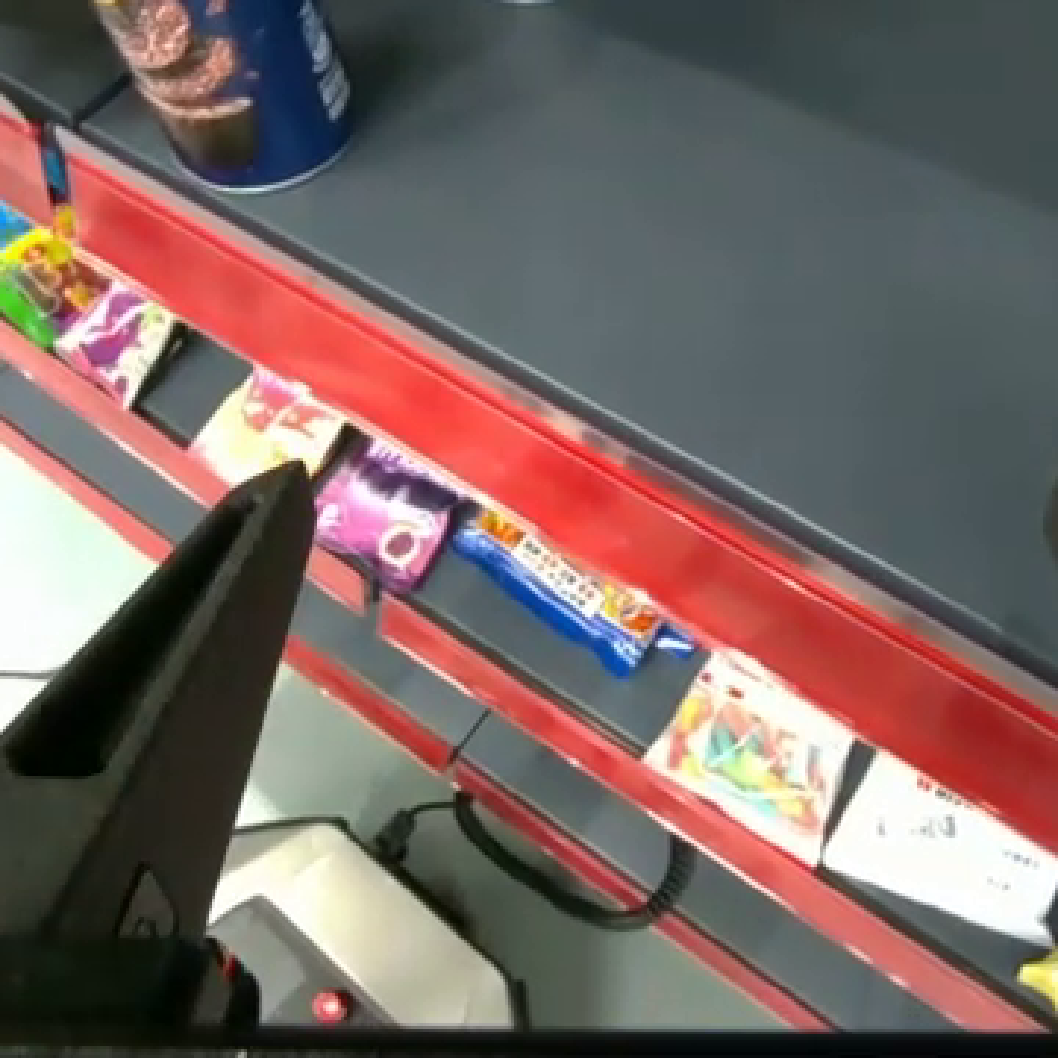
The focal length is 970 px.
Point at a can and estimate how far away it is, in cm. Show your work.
Position in the image: (236, 63)
Edges: (142, 95), (348, 95)
Apparent span = 348 - 142 = 206 px
True span ≈ 6.0 cm
Depth = focal length * true span / apparent span = 970 * 6.0 / 206 = 28.3 cm
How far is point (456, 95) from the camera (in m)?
0.34
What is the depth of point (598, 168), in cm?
32.0
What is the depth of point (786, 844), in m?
0.62
